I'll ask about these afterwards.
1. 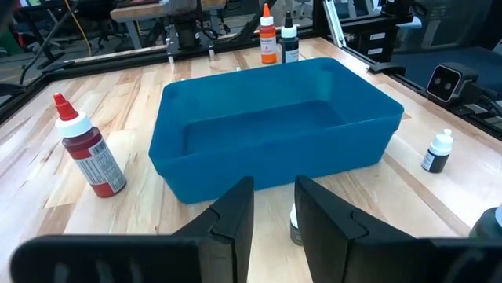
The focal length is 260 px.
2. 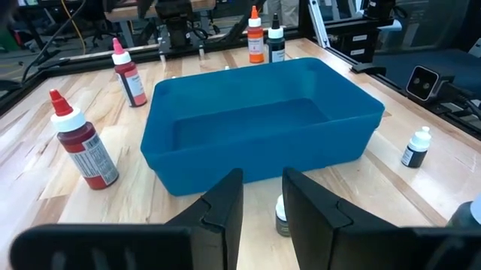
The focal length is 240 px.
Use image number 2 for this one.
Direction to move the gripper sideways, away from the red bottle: right.
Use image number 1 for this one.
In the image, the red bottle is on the left.
